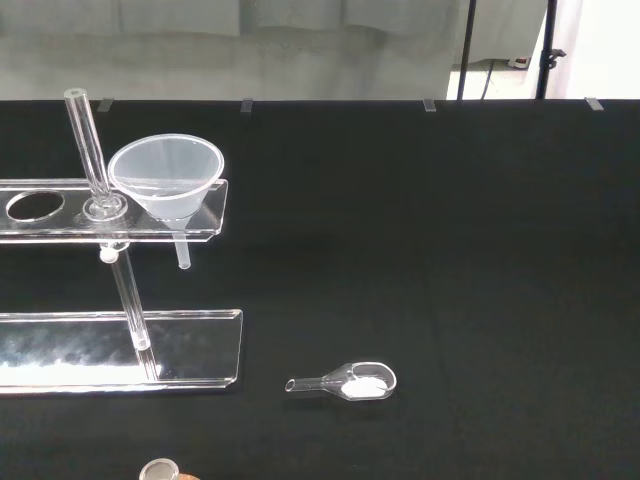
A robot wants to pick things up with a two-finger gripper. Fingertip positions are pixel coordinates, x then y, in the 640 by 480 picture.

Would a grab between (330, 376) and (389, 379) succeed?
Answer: No

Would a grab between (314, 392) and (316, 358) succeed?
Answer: No

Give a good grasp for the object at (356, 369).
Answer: [[359, 396], [360, 361]]

